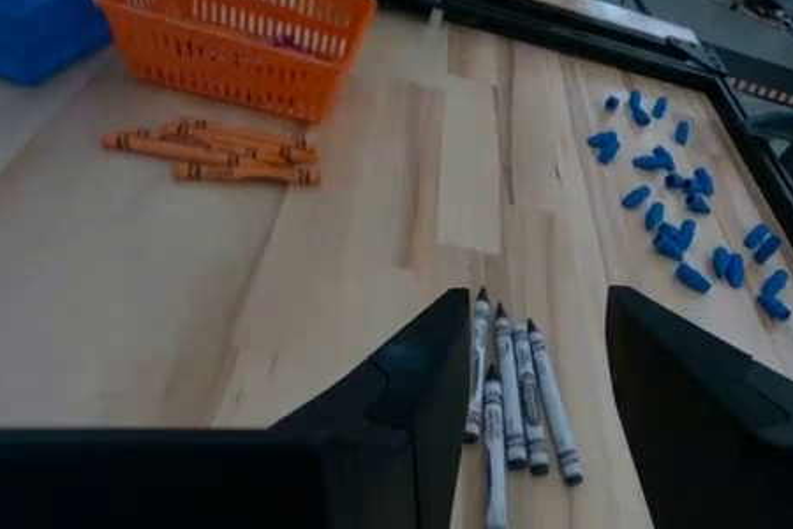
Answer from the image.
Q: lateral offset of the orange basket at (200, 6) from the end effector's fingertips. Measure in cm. left 22 cm
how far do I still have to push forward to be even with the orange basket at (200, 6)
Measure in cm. roughly 36 cm
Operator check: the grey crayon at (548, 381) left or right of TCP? right
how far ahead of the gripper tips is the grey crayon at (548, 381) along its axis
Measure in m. roughly 0.15 m
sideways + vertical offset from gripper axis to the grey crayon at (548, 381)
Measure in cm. right 2 cm, then down 13 cm
